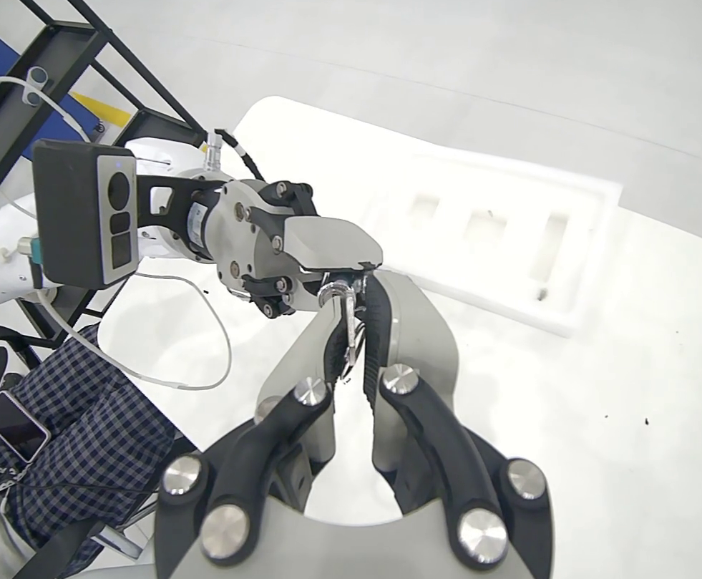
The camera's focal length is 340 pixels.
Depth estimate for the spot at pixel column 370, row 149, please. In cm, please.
About 58 centimetres
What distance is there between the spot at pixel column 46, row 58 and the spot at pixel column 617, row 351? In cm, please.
About 139 centimetres
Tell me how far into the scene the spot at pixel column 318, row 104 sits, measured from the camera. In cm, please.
About 147 centimetres
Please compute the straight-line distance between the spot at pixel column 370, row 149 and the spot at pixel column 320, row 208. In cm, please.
About 13 centimetres
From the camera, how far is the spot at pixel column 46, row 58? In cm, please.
About 86 centimetres
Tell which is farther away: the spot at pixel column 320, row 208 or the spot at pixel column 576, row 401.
The spot at pixel column 320, row 208
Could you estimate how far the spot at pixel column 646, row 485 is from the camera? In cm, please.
About 34 centimetres
